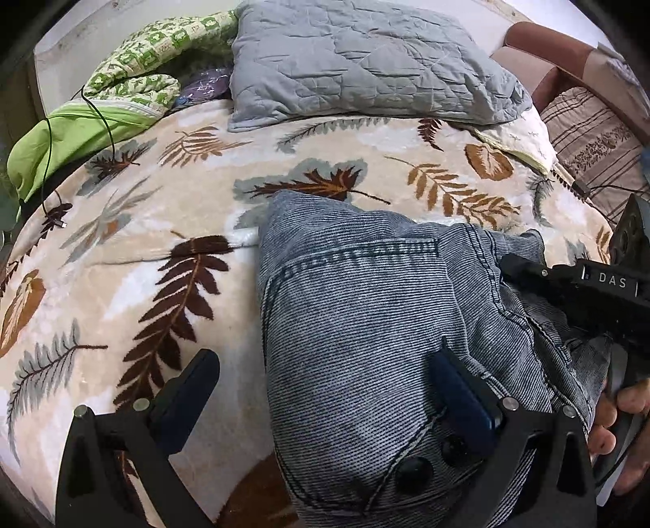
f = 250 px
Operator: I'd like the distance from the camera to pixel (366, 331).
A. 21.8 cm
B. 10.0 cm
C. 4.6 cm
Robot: B.
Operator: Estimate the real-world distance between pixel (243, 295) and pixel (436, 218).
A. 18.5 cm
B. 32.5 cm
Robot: A.
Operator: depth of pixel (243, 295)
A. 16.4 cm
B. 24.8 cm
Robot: A.
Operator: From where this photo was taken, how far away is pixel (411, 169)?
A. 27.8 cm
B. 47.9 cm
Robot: A.
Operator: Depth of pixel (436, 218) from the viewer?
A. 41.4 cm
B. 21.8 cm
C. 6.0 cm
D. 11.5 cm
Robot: B.
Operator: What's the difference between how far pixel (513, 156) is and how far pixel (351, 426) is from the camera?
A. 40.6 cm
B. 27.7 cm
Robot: B.
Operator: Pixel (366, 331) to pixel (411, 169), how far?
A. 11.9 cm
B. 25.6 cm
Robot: B.
